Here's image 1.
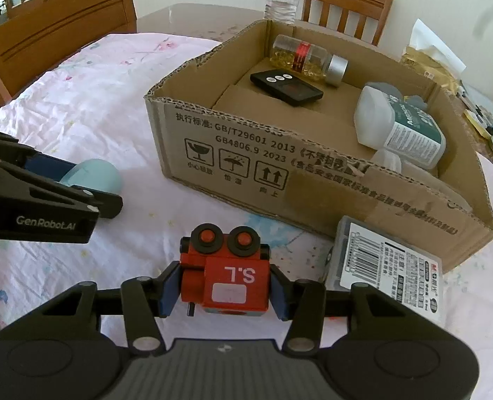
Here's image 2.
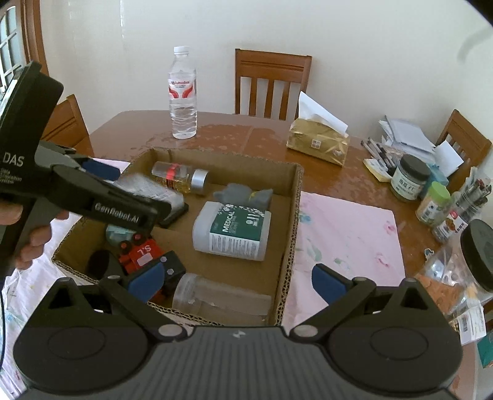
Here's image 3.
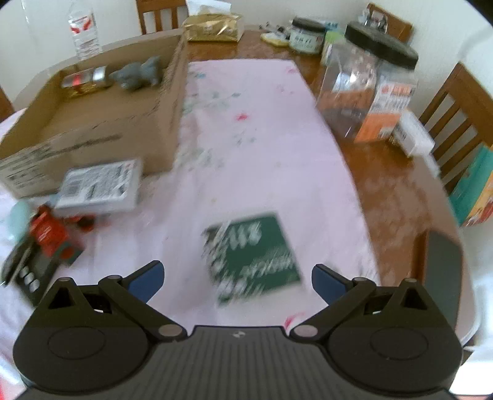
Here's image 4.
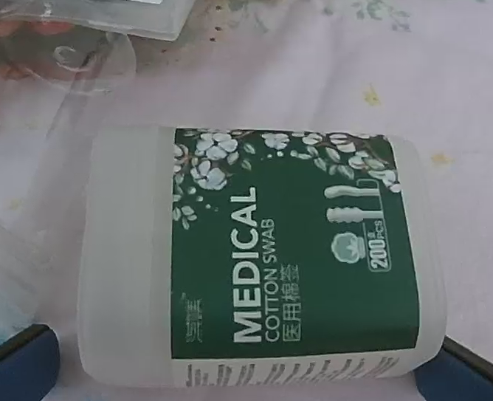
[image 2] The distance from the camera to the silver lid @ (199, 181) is 0.327 m.
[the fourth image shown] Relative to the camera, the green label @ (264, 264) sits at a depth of 0.116 m.
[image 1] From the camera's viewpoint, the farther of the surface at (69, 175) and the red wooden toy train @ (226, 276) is the surface at (69, 175).
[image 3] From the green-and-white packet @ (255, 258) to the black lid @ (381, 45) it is 0.234 m.
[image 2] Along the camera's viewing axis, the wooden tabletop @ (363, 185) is 0.413 m out.
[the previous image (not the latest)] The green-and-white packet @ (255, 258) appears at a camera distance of 0.145 m.
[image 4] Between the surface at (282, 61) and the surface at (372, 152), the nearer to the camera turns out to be the surface at (372, 152).
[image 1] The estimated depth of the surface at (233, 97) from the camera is 0.245 m.
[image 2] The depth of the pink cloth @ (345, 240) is 0.314 m.
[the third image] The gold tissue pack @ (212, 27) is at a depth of 0.382 m.
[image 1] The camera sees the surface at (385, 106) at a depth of 0.190 m.
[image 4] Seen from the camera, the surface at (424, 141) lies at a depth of 0.184 m.
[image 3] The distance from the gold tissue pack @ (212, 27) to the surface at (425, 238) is 0.542 m.
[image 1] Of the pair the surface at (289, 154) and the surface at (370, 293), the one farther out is the surface at (289, 154).
